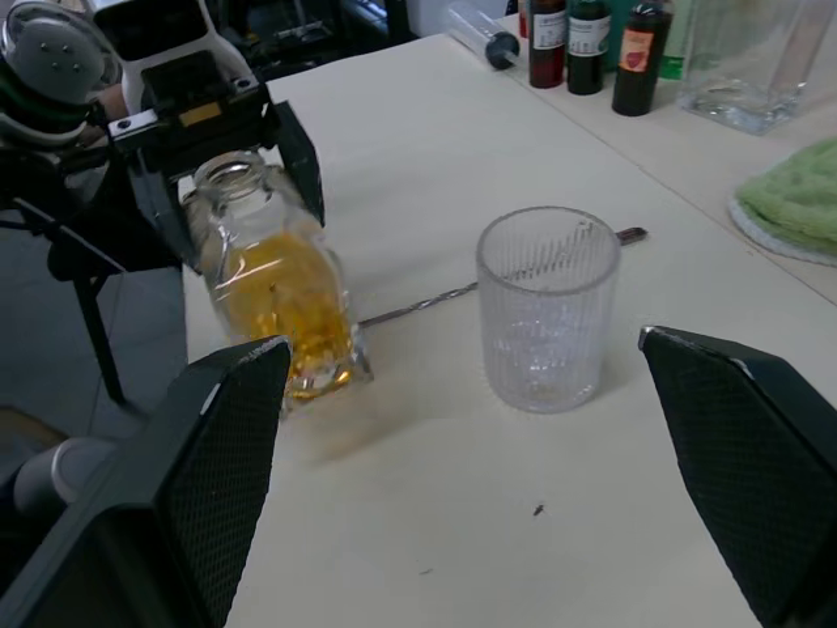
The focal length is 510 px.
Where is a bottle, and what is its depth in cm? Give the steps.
Location: (634, 104)
Opposite edges: (621, 51), (661, 61)
Apparent size = √((661 - 621)² + (61 - 51)²) = 41 px
True size ≈ 3.8 cm
Depth = focal length × true size / apparent size = 510 × 3.8 / 41 = 47.3 cm
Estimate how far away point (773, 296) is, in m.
0.325
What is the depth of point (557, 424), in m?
0.283
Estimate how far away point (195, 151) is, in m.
0.260
